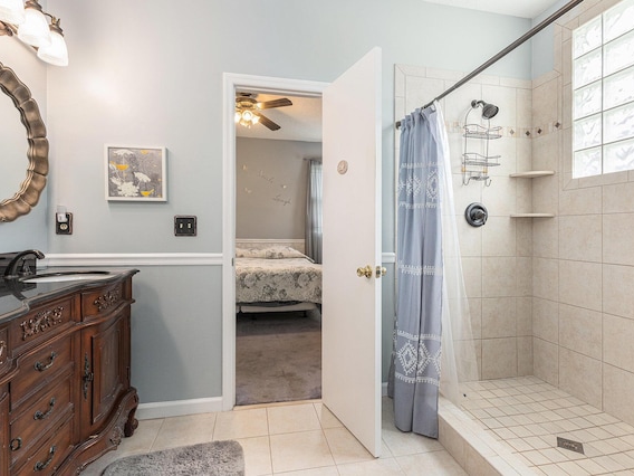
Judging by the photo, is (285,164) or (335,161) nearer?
(335,161)

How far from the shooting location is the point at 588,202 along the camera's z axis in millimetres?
2076

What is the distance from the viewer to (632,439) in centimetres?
173

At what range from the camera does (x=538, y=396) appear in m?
2.17

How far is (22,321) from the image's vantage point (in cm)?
100

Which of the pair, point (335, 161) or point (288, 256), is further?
point (288, 256)

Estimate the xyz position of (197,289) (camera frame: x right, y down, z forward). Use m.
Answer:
(-0.76, 0.33, 2.13)

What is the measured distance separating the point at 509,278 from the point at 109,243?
2.73 metres

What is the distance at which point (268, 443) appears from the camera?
183 centimetres

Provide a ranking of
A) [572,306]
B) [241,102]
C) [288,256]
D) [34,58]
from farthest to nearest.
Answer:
[288,256], [241,102], [572,306], [34,58]

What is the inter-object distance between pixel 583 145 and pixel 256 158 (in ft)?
16.9

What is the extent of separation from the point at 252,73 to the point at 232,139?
1.47ft

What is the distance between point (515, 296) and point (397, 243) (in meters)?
1.07

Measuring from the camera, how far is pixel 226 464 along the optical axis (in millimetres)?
1648

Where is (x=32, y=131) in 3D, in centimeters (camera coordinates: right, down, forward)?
(-153, -58, 181)

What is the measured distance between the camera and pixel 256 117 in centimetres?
420

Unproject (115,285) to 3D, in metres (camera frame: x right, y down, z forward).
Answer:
(-1.01, 0.24, 1.67)

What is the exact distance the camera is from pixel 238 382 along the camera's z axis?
2.54 m

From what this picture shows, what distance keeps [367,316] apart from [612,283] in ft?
4.89

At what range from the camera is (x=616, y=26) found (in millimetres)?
1975

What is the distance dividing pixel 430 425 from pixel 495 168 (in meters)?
1.78

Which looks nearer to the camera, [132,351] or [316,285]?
[132,351]

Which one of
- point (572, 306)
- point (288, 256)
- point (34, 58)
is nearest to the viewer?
point (34, 58)
